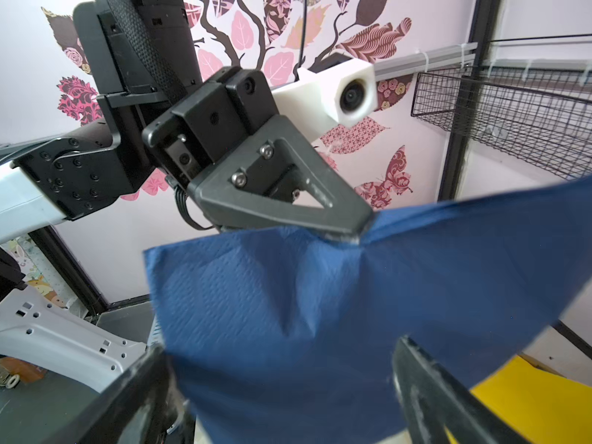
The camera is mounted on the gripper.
depth of the spot at pixel <425, 406>
Use centimetres.

Roughly 8.4 cm

Estimate the distance that separates the spot at pixel <192, 335> and the spot at pixel <137, 168>. Use centimetres.

Roughly 16.5 cm

Estimate the camera's range to the spot at pixel <192, 335>. Use centimetres.

Roughly 8.6 cm

What's farther from the viewpoint: the spot at pixel <261, 103> or the spot at pixel <137, 168>?

The spot at pixel <137, 168>

